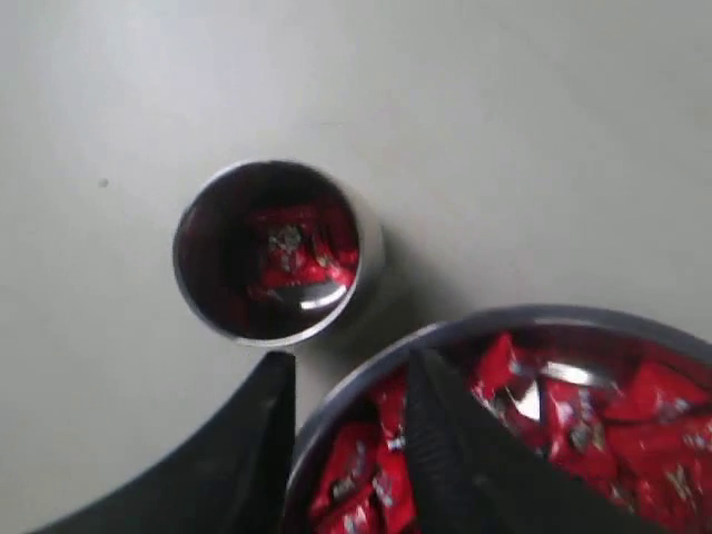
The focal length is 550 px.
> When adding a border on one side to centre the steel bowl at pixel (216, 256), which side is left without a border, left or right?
Right
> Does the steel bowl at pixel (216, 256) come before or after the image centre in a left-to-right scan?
Before
